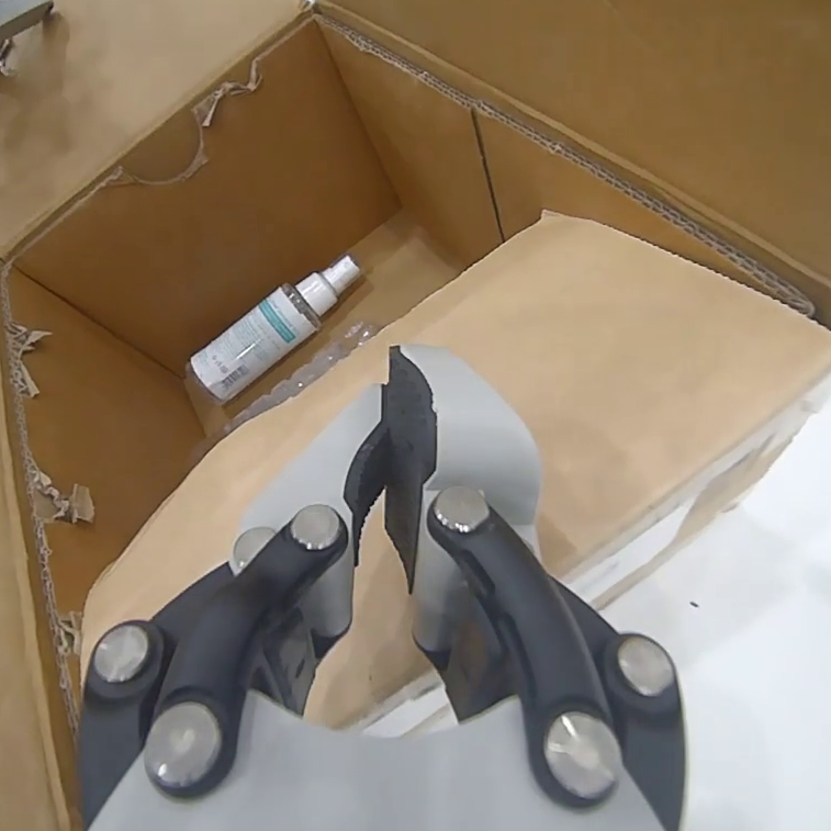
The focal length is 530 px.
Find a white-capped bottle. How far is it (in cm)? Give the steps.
Pixel: (285, 317)
Opposite edges: (201, 385), (355, 264)
Size in pixels = √((355 − 201)² + (385 − 264)²) = 196 px
True size ≈ 13.3 cm
Depth = focal length × true size ÷ size in pixels = 530 × 13.3 ÷ 196 = 36.0 cm
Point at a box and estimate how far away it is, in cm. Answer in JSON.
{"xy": [759, 64], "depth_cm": 10.4}
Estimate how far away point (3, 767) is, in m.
0.14
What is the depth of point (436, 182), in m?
0.29
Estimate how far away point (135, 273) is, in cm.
33.2
